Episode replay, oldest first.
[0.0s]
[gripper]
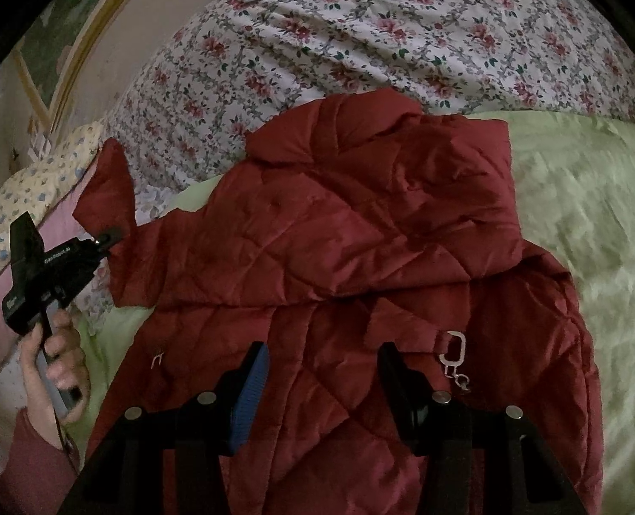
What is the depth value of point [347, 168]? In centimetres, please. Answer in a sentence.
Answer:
It's roughly 26.3cm from the lens.
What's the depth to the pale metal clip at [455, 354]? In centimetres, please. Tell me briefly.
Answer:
Somewhere near 13.9cm.
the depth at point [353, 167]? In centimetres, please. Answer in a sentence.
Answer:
I'd estimate 25.8cm.
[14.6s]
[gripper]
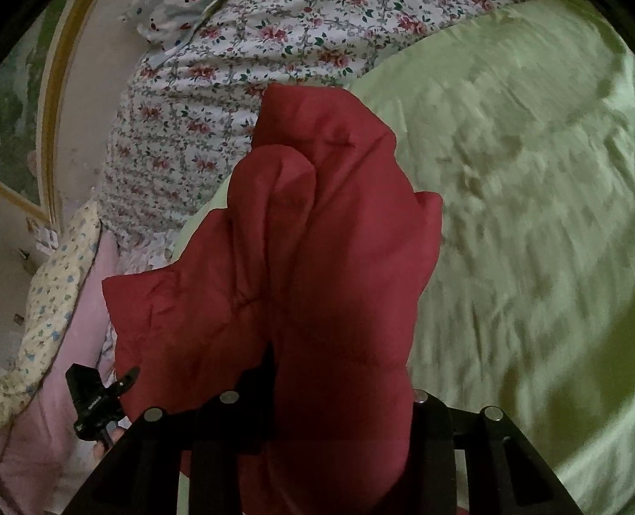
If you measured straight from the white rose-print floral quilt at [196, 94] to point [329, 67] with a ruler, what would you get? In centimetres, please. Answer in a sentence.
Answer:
I'd say 24.3cm.
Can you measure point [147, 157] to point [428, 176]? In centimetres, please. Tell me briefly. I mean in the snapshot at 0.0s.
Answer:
Looks like 64.2cm.
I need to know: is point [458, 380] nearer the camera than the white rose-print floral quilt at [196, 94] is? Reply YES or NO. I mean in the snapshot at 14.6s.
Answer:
YES
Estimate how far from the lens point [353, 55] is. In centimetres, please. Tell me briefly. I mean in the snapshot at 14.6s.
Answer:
33.4cm from the camera.
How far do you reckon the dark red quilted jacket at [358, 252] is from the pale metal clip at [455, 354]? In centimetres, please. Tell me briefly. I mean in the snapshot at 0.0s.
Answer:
approx 10.8cm
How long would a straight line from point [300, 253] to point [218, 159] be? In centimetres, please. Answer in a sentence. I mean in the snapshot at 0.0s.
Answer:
They're about 39.7cm apart.
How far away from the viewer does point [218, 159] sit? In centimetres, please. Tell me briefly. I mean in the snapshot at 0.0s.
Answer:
50.1cm from the camera.
